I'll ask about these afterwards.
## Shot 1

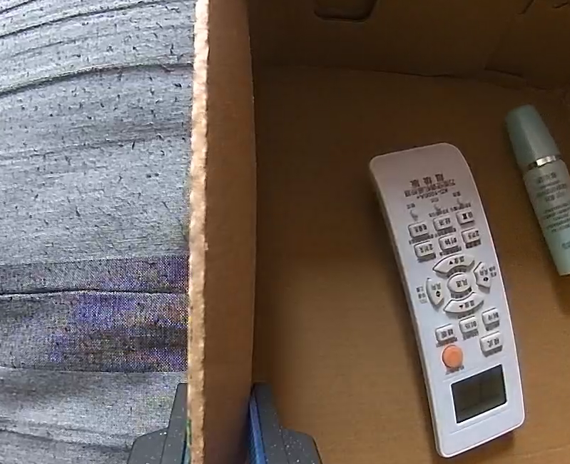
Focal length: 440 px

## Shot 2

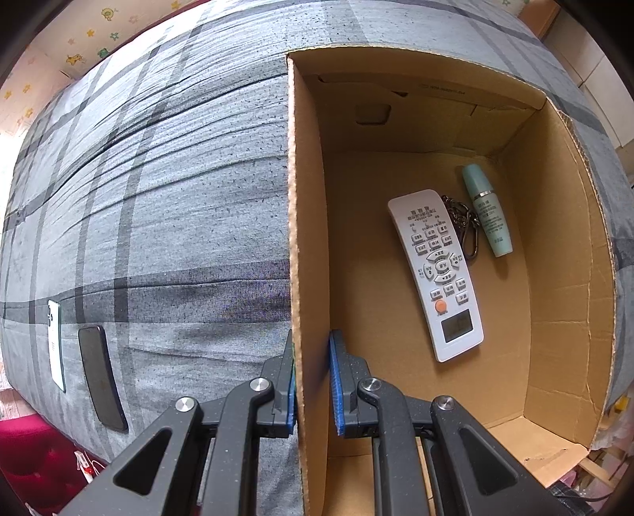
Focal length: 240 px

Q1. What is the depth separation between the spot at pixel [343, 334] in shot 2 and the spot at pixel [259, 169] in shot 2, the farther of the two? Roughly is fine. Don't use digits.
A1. thirty-three millimetres

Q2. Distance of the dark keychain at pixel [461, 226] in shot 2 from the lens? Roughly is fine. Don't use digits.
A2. one hundred seventy-seven millimetres

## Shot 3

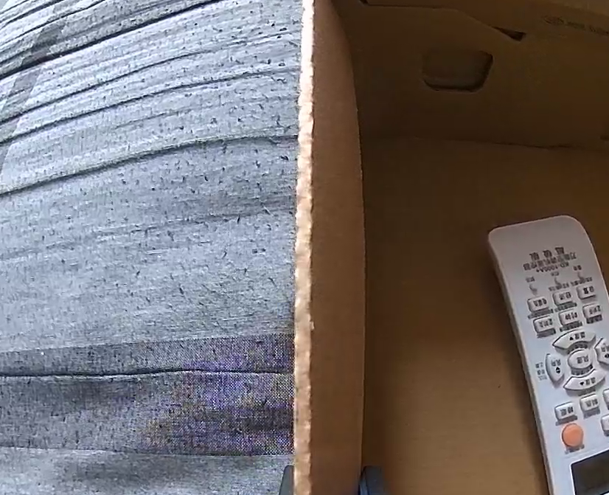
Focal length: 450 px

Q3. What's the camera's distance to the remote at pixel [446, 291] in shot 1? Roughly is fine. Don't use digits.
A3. one hundred seventy-seven millimetres

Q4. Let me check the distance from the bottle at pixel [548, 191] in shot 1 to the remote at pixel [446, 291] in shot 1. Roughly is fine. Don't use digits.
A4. eighty-three millimetres

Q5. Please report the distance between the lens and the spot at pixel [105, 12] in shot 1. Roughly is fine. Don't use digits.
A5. two hundred thirty millimetres

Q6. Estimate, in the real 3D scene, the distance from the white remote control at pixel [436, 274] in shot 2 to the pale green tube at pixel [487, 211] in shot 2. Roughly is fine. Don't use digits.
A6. eighty-three millimetres

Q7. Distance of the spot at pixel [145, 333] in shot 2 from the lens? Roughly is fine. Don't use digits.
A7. two hundred sixteen millimetres

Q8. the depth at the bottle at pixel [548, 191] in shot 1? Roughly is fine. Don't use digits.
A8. one hundred ninety-four millimetres

